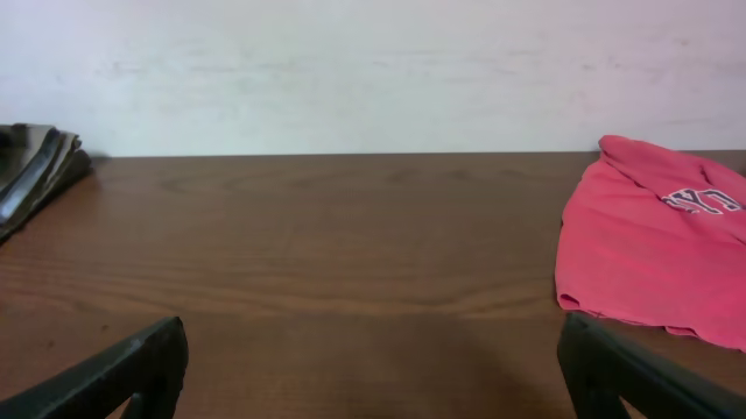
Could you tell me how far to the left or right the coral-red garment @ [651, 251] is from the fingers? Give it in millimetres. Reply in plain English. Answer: To be in line with the coral-red garment @ [651, 251], the fingertips should slide 267 mm right.
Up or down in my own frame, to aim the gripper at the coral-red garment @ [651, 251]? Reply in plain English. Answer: In the gripper's frame, the vertical direction toward the coral-red garment @ [651, 251] is down.
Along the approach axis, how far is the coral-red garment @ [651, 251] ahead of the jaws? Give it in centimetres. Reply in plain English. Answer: Counting only the direction the gripper points, the coral-red garment @ [651, 251] is ahead of the jaw tips by 23.8 cm.
